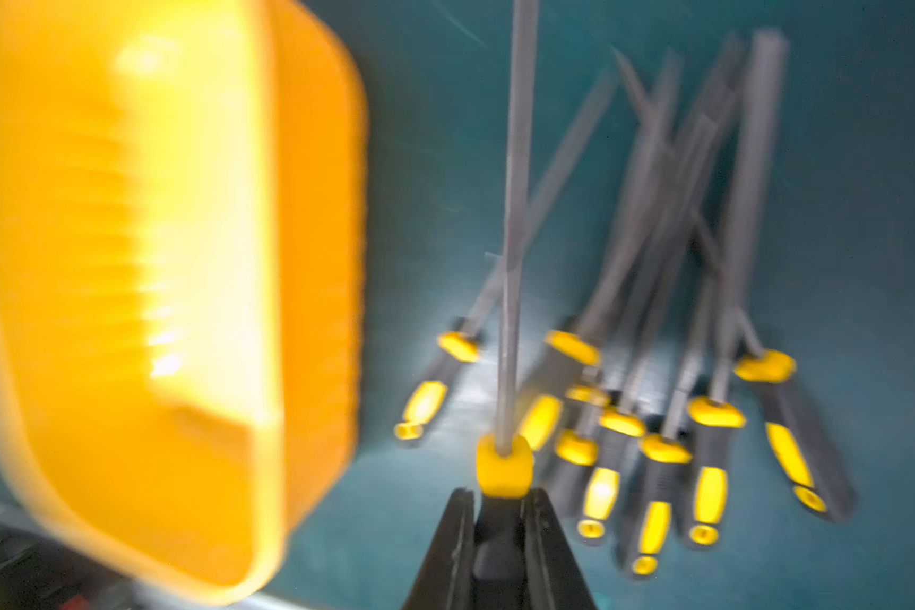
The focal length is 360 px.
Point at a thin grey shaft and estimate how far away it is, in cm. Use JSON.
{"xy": [573, 144], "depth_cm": 14.7}
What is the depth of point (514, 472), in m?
0.080
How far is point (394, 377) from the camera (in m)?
0.188
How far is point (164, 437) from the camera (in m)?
0.216
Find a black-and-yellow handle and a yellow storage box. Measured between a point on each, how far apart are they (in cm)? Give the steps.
Black-and-yellow handle: pixel (803, 447), depth ≈ 13.3 cm
Yellow storage box: pixel (170, 122), depth ≈ 19.7 cm
Offset across the image ≈ 32.6 cm
Depth offset = 19.7 - 13.3 = 6.4 cm
Total distance = √(offset across the image² + depth offset²) = √(32.6² + 6.4²) = 33.2 cm
